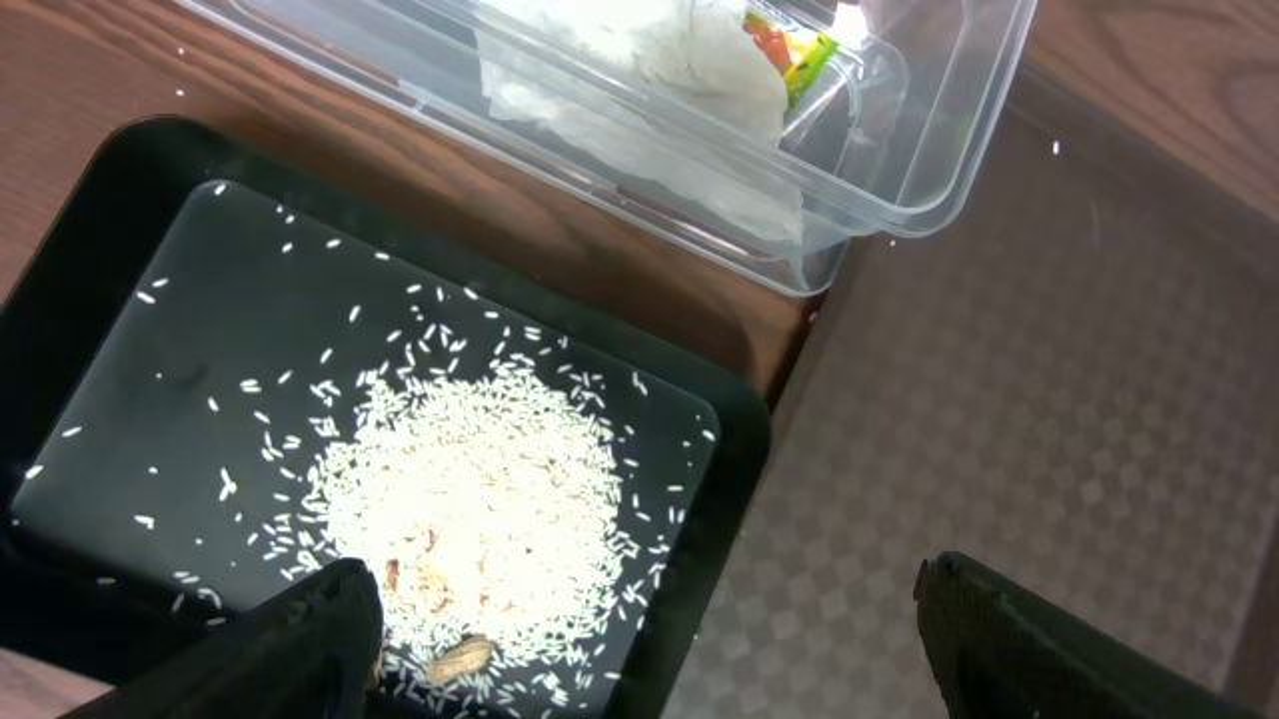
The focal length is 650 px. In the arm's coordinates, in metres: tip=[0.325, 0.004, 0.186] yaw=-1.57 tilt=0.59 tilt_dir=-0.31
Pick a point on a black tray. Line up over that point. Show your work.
Black tray: at (180, 188)
Going straight down, the gripper lands at: (553, 483)
Offset right in the image: about -0.155 m
Offset up in the image: about 0.121 m
Image right, in the arm's axes = (cos(yaw), sin(yaw)) = (cos(-1.57), sin(-1.57)) = (0.001, -1.000)
Image up, in the arm's axes = (-sin(yaw), cos(yaw)) = (1.000, 0.001)
Move = offset right * image right + offset up * image up = -0.155 * (0.001, -1.000) + 0.121 * (1.000, 0.001) = (0.121, 0.155) m
Target = tip + move = (0.325, 0.004) + (0.121, 0.155) = (0.446, 0.159) m
Distance to move = sqrt(0.121^2 + 0.155^2) = 0.197 m
Lined up before the move (within 0.02 m)? 0.197 >= 0.02, so no
